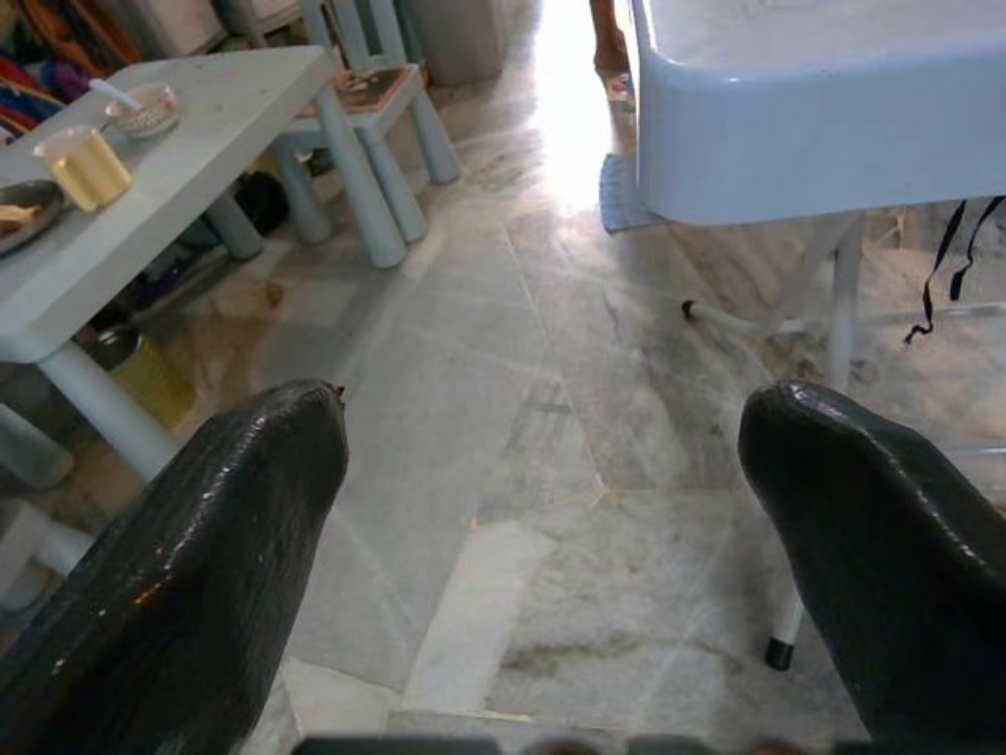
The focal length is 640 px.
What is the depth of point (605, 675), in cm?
78.4
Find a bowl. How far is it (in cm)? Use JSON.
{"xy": [159, 114], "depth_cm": 97.2}
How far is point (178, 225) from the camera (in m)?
0.848
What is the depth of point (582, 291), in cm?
122.5
